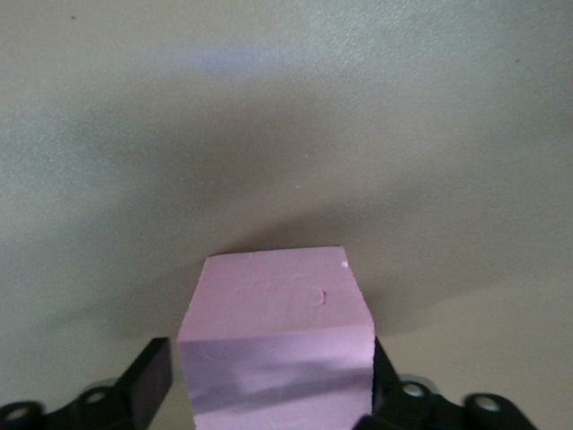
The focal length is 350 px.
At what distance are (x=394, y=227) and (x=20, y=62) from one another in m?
0.164

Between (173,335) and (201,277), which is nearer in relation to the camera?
(201,277)

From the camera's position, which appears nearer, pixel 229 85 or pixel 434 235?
pixel 229 85

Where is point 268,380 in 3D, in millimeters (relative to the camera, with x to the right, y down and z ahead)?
(-6, 53, 111)

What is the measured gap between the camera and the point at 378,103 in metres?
0.139

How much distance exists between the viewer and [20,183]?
5.79 inches

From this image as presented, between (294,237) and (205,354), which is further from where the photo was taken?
(294,237)

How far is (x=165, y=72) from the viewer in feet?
0.436

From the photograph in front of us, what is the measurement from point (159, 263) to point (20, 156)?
7.1 cm

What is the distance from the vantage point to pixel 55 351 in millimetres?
179

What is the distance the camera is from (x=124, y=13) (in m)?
0.126

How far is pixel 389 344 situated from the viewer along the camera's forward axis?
18.2cm

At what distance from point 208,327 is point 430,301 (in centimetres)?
11.6

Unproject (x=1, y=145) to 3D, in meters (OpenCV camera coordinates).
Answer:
(-0.116, -0.028, 0.141)

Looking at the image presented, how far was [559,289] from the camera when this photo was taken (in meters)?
0.173

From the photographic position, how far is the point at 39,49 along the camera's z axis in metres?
0.129

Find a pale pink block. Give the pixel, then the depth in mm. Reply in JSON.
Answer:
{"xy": [278, 304], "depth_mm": 120}

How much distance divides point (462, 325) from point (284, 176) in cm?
12.2
